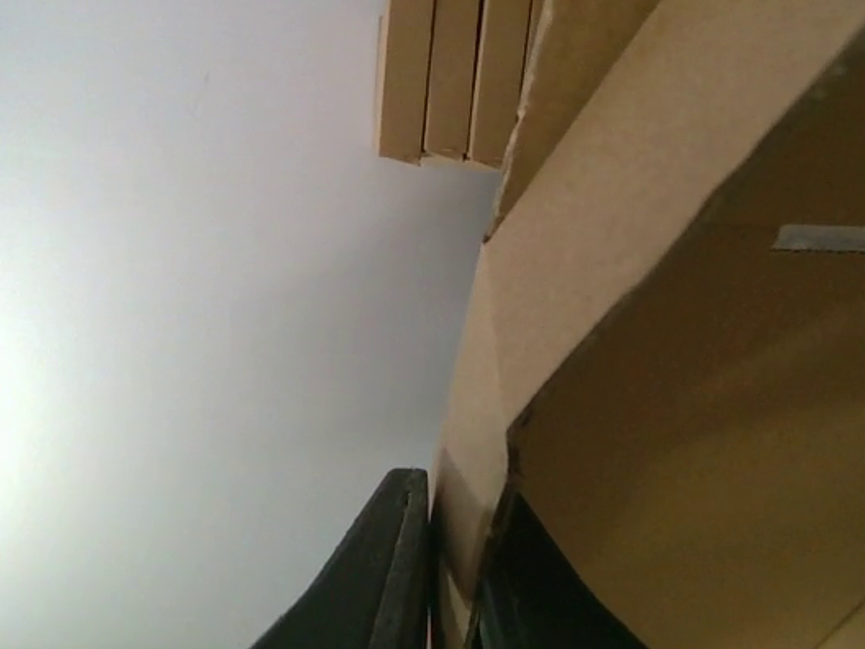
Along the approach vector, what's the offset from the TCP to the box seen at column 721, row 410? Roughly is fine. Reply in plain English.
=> Estimated 18 millimeters.
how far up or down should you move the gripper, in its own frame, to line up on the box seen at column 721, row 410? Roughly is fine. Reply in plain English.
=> I'd say 4 millimeters up.
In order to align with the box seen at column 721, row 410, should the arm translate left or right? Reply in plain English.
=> That's right.
